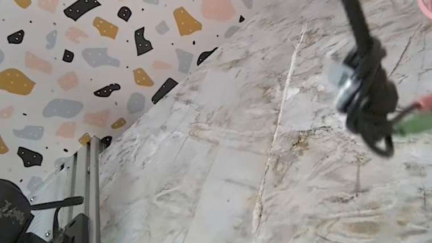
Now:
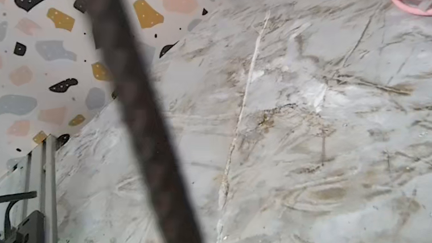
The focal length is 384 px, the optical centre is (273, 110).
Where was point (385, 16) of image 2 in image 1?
[425, 39]
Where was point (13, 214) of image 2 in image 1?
[61, 216]
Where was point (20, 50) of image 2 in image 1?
[68, 57]
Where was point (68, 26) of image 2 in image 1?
[112, 34]
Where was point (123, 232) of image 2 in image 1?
out of view
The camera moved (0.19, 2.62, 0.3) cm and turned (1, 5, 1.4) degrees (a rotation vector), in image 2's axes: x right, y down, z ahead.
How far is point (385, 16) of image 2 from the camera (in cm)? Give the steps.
Same point in image 1: (425, 39)
Lens distortion: small, but non-square pixels can throw off triangulation
Estimated depth ≈ 38.1 cm
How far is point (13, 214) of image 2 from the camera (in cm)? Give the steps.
Same point in image 1: (61, 216)
Lens distortion: small, but non-square pixels can throw off triangulation
Estimated depth ≈ 52.3 cm
